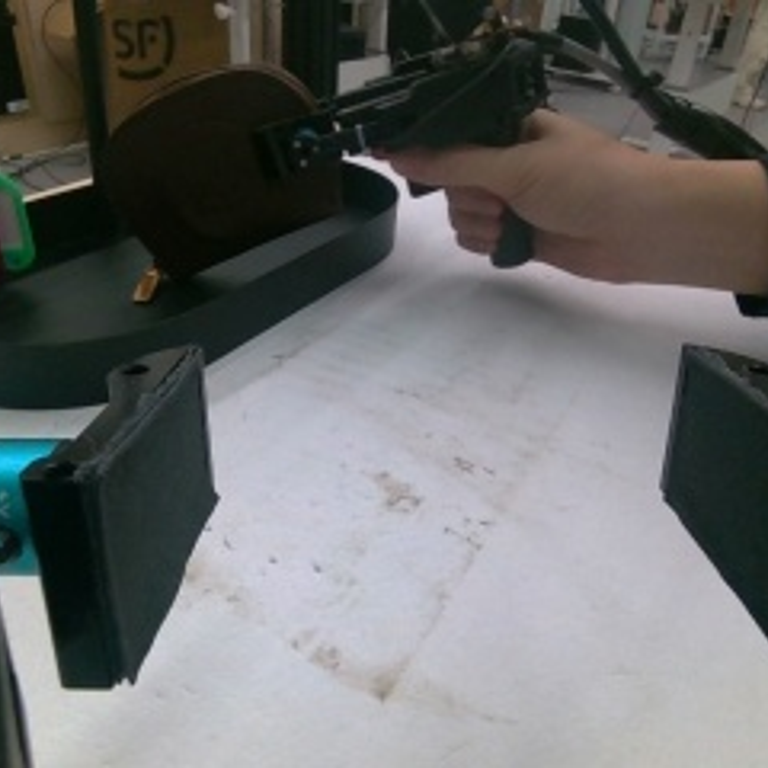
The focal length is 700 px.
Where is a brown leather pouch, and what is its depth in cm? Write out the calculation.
Position in the image: (200, 203)
Edge pixels: (182, 80), (252, 244)
Span in pixels = sqrt((252 - 182)^2 + (244 - 80)^2) = 178 px
Physical span: about 8.2 cm
Distance from the camera = focal length * physical span / span in pixels = 700 * 8.2 / 178 = 32.2 cm
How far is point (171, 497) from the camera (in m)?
0.09
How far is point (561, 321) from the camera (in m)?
0.37
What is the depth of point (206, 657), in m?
0.18
